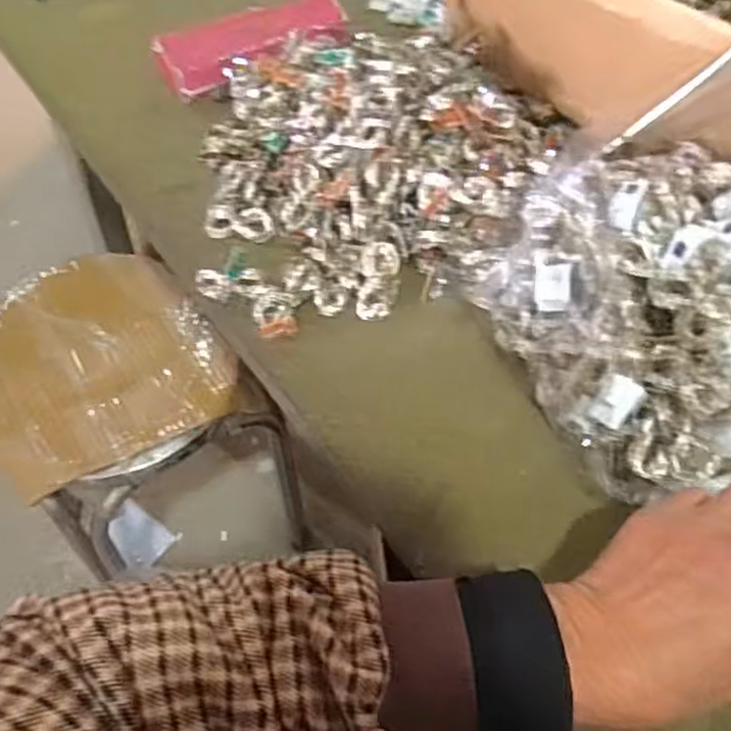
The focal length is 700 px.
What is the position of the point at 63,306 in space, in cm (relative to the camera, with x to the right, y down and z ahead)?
(-33.8, -6.2, 77.7)

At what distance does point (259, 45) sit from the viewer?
2.008ft

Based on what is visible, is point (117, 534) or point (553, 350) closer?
point (553, 350)

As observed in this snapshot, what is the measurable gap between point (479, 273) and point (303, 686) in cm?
30.5

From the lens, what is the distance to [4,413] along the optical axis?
2.272 feet

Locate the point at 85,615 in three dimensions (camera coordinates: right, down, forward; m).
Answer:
(-0.111, 0.099, 0.264)

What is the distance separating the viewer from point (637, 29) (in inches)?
17.16

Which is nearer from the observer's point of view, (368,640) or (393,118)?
(368,640)

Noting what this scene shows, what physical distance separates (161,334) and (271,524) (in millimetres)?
499

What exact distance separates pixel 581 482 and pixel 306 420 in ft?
0.55

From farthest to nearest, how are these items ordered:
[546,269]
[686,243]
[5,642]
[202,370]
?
[202,370] > [546,269] > [686,243] > [5,642]

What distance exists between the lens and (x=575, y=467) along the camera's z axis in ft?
1.38

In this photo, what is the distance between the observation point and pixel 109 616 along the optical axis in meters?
0.26

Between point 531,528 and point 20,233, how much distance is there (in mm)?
1386

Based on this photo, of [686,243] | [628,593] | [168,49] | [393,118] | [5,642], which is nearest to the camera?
[5,642]

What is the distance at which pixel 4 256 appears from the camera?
143.2cm

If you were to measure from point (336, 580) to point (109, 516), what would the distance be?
0.48 meters

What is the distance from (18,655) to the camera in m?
0.25

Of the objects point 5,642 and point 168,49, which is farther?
point 168,49

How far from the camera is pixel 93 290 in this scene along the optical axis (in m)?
0.80

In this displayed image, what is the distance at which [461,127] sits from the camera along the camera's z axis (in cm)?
51.4

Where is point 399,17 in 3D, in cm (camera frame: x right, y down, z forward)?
(3.0, -32.6, 70.9)

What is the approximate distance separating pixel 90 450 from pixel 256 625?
0.46 metres
